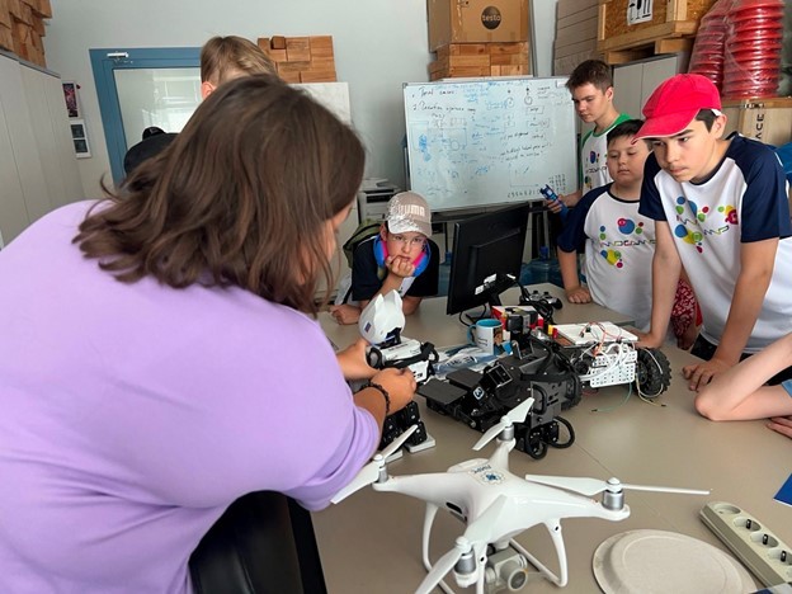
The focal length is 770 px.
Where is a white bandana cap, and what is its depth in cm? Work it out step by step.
Position in the image: (409, 215)
Endpoints: (389, 202), (430, 227)
Apparent size = sqrt((430 - 389)^2 + (227 - 202)^2) = 48 px
True size: about 15.7 cm
Distance from the camera = focal length * true size / apparent size = 770 * 15.7 / 48 = 251.9 cm
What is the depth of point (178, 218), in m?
1.329
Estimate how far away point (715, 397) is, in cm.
188.4
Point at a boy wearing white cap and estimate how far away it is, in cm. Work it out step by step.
Position in the image: (395, 259)
Endpoints: (354, 323), (428, 204)
Apparent size = sqrt((428 - 354)^2 + (323 - 204)^2) = 140 px
True size: about 46.5 cm
Distance from the camera = focal length * true size / apparent size = 770 * 46.5 / 140 = 255.8 cm
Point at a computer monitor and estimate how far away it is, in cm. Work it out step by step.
Position in the image: (486, 257)
Endpoints: (456, 312), (522, 202)
Apparent size = sqrt((522 - 456)^2 + (312 - 202)^2) = 128 px
True size: about 39.7 cm
Distance from the camera = focal length * true size / apparent size = 770 * 39.7 / 128 = 238.8 cm
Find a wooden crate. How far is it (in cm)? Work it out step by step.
Position in the image: (480, 60)
Endpoints: (429, 64), (529, 57)
Apparent size = sqrt((529 - 429)^2 + (64 - 57)^2) = 100 px
True size: about 63.5 cm
Distance from the camera = focal length * true size / apparent size = 770 * 63.5 / 100 = 488.9 cm
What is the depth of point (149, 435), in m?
1.276
